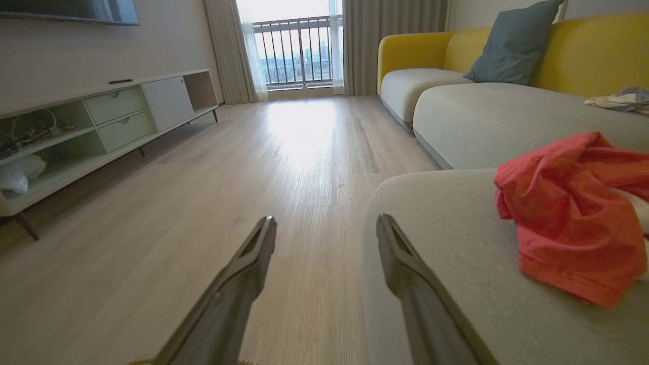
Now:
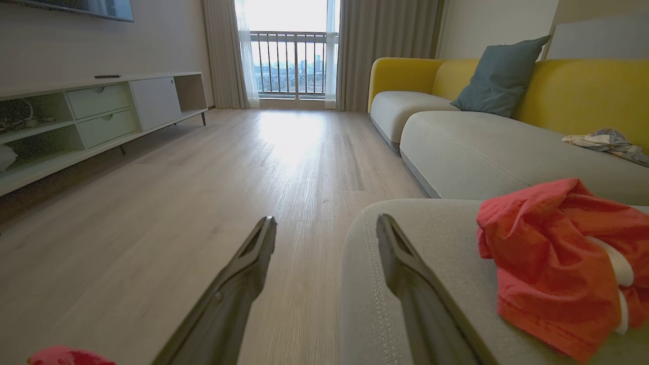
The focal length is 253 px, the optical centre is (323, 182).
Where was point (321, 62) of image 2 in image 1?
[326, 47]
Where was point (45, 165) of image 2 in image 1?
[72, 170]
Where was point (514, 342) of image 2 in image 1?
[537, 296]
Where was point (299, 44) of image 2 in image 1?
[303, 31]
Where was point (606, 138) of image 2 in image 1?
[632, 97]
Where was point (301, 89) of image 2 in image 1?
[308, 77]
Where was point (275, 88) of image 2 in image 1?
[282, 79]
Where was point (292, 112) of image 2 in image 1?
[301, 101]
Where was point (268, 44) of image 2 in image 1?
[272, 34]
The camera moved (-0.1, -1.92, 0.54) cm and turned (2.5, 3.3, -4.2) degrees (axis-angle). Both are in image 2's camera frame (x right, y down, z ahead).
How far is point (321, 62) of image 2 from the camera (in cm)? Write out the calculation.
Same point in image 1: (326, 47)
Lens distortion: small
Without the rotation = (326, 47) rotated by (-2.5, -3.3, 4.2) degrees = (321, 61)
Disparity in y = 61 - 62 = -1 px, too small to triangulate
Depth ≈ 337.8 cm
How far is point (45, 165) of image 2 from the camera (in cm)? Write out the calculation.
Same point in image 1: (72, 170)
Lens distortion: too large to triangulate
Depth ≈ 107.8 cm
